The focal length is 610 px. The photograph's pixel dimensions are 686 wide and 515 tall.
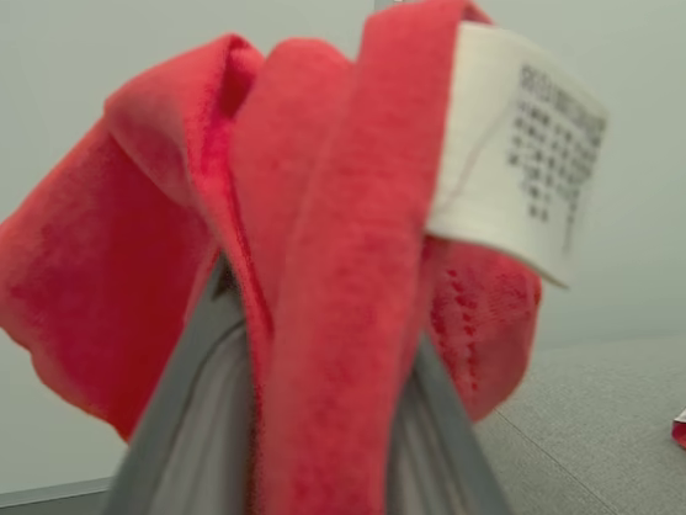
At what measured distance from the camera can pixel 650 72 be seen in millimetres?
1060

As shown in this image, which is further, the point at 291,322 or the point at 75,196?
the point at 75,196

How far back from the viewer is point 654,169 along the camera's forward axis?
1.142m

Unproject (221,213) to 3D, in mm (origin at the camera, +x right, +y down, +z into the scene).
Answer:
(-16, -6, 78)

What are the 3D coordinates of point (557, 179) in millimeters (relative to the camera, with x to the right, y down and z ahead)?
(25, -9, 72)

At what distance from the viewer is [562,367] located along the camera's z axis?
719 millimetres

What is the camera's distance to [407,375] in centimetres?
7.1

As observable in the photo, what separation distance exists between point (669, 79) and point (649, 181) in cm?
18.6

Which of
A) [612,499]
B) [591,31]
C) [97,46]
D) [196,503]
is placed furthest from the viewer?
[591,31]

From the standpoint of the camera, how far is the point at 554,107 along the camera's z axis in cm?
7.2

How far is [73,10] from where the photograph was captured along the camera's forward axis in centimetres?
62.0

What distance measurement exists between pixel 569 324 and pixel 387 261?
1186 millimetres

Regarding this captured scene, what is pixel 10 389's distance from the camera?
73.8 cm

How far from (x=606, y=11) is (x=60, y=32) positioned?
83.5cm

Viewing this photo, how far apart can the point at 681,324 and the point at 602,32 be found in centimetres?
66.9

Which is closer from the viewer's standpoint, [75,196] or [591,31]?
[75,196]

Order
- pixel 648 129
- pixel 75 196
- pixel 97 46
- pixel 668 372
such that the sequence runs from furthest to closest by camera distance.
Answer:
pixel 648 129 > pixel 668 372 > pixel 97 46 > pixel 75 196

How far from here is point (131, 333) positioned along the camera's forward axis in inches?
5.32

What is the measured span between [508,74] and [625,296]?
1.266 m

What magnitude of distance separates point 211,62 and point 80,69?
25.45 inches

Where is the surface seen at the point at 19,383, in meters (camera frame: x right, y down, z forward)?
(-0.401, 0.158, 0.739)

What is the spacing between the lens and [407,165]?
0.066m

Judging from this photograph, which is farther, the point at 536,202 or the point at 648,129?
the point at 648,129
